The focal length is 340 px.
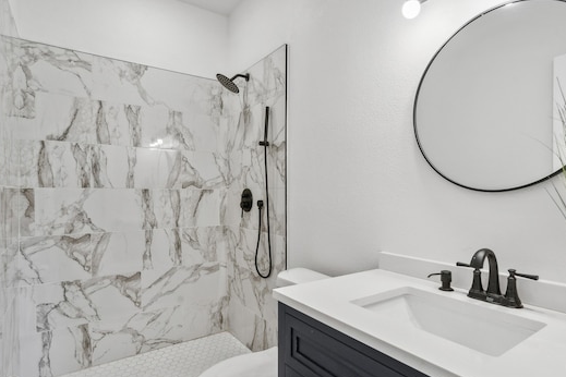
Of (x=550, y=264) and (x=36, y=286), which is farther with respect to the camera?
(x=36, y=286)

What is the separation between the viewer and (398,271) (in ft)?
4.59

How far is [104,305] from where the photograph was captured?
8.15 feet

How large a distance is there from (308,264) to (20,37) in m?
2.26

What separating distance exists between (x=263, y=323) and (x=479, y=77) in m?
2.00

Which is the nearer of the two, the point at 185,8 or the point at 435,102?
the point at 435,102

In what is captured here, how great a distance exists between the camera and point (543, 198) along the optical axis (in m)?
0.99

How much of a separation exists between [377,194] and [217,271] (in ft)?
6.10

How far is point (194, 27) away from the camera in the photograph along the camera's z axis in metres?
2.88

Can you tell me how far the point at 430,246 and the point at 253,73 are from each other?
184cm

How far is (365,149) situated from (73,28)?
218cm

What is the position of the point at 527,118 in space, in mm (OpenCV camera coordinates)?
(778, -223, 1041)

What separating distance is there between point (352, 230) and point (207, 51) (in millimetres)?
2105

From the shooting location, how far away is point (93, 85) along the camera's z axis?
8.13ft

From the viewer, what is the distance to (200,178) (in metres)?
2.86

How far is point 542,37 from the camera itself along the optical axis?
1.01 metres

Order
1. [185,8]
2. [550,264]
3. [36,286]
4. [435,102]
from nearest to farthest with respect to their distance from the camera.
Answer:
[550,264] → [435,102] → [36,286] → [185,8]

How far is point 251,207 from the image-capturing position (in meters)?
2.58

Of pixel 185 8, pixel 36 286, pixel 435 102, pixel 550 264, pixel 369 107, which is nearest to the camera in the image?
pixel 550 264

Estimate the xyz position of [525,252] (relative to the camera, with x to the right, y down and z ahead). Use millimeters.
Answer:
(768, 202, 1025)

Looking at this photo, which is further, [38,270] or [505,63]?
[38,270]

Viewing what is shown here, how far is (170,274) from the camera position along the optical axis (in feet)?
8.96

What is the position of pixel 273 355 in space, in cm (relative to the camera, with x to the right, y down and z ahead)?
(-5, 85, 170)
